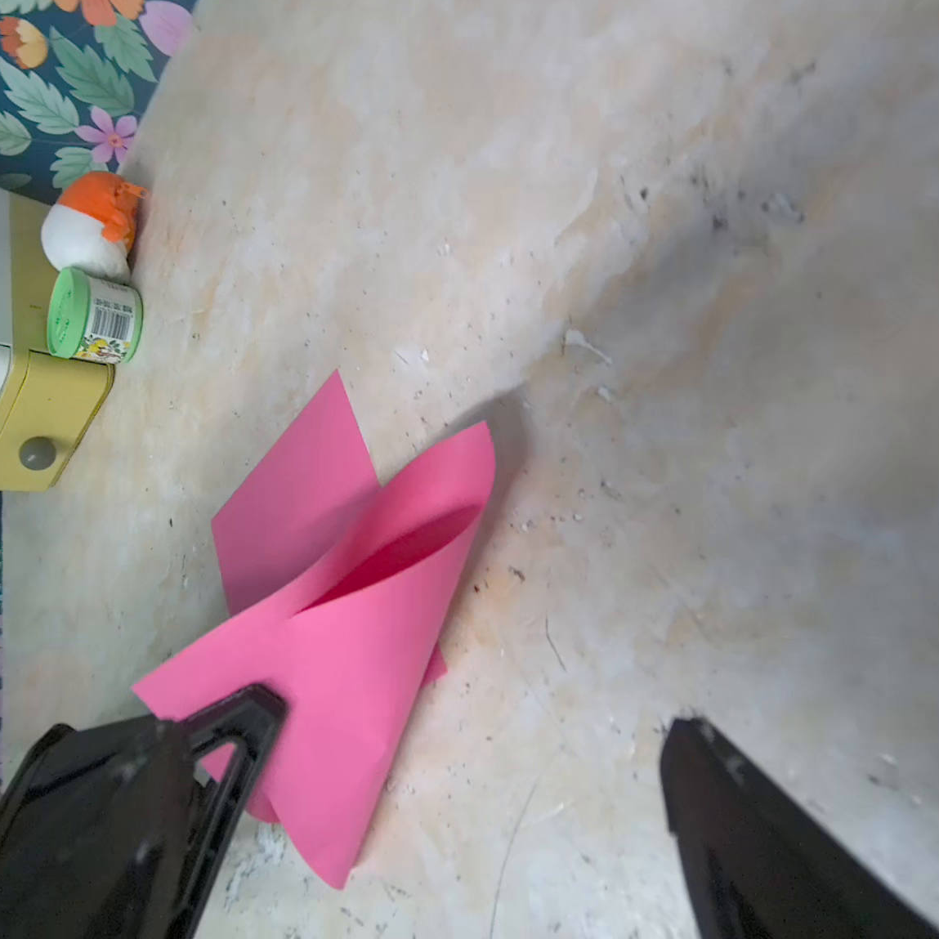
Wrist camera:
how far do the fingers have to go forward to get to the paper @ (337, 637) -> 2.5 inches
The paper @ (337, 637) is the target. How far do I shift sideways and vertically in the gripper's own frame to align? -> 1.0 inches to the left; 1.5 inches down
